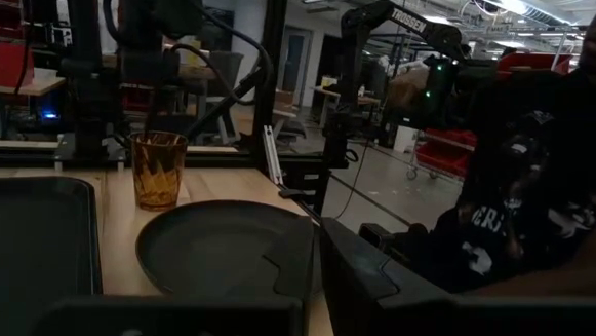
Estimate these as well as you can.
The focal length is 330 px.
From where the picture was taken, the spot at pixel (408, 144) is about 5.2 metres away.
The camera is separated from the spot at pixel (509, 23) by 5.2 metres.
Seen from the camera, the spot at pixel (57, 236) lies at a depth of 0.4 metres.
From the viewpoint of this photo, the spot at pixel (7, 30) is 2.8 metres away.
